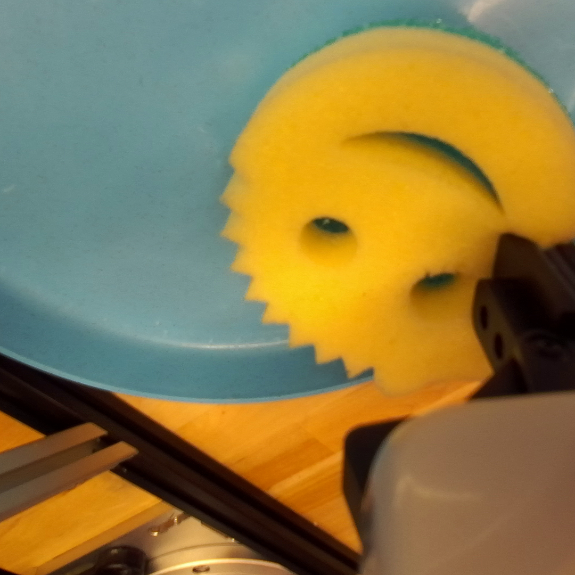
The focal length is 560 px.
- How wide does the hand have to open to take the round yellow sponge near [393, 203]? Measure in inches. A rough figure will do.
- 3 in
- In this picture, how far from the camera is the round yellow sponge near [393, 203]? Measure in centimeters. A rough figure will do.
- 15 cm
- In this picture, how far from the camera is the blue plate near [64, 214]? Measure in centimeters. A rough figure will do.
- 19 cm
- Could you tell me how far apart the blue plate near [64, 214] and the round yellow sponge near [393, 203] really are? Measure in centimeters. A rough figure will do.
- 11 cm
